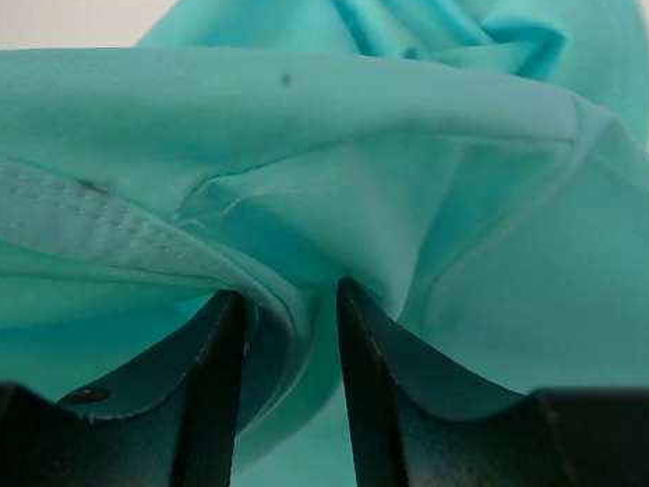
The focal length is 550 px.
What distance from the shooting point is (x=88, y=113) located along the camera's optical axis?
0.103 metres

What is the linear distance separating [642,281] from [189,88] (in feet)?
0.603

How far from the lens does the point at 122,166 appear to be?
4.36 inches

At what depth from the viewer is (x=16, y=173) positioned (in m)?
0.101

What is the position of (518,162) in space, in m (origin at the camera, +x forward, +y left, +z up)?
(0.185, -0.064, 0.027)

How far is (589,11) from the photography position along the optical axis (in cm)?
22.0

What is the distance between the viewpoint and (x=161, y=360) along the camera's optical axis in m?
0.093

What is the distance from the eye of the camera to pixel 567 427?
0.117ft

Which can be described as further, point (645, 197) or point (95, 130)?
point (645, 197)

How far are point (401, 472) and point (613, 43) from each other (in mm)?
213

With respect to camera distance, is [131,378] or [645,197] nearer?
[131,378]

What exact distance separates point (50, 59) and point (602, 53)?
206 mm

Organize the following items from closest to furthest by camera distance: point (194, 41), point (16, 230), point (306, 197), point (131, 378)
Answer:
1. point (131, 378)
2. point (16, 230)
3. point (306, 197)
4. point (194, 41)

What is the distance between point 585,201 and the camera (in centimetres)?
20.8

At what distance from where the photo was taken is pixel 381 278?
14.1 centimetres

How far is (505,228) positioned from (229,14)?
0.565 ft

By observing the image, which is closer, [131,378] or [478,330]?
[131,378]

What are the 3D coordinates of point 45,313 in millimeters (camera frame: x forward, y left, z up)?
(124, 64, -16)

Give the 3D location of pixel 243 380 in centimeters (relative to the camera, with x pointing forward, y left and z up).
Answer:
(14.0, 2.1, -3.4)

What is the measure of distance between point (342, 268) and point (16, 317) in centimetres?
7.8

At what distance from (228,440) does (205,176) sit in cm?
5.9

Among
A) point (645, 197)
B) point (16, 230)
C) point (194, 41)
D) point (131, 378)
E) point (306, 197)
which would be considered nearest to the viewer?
point (131, 378)

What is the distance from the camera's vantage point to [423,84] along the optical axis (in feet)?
0.456
